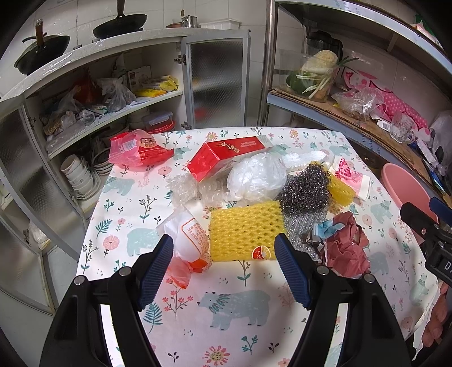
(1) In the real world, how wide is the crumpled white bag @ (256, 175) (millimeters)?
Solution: 72 millimeters
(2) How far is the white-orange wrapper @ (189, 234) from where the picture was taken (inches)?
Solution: 5.8 inches
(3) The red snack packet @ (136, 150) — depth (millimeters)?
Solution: 232 millimeters
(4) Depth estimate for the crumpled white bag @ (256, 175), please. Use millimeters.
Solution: 187 millimeters
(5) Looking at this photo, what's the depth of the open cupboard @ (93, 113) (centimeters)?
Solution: 61.8 centimeters
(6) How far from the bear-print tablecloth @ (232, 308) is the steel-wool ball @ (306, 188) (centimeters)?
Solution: 14.2 centimeters
